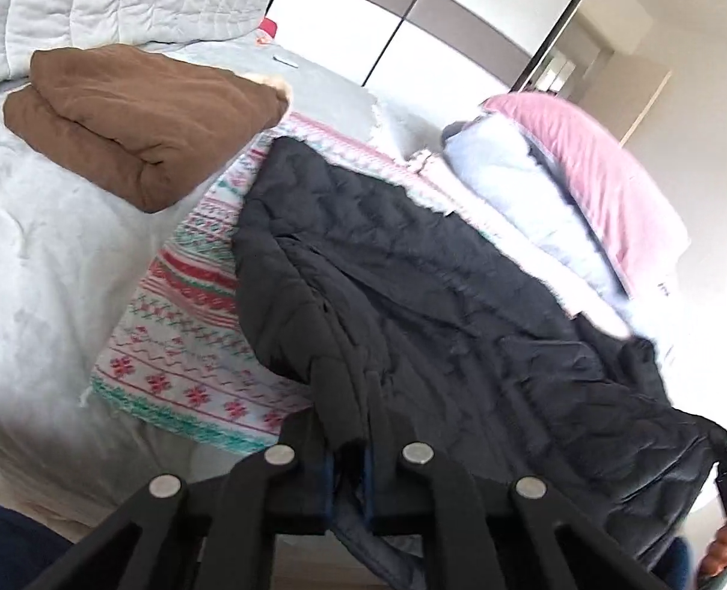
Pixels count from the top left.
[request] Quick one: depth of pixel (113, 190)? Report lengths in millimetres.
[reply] Around 293 mm.
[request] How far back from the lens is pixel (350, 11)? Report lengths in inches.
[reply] About 69.5 in.
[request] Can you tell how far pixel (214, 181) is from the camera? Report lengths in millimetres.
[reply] Approximately 409 mm.
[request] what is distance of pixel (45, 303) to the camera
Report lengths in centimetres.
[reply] That's 20.3 cm.
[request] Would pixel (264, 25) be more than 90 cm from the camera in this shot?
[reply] Yes
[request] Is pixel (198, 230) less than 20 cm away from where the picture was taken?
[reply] No
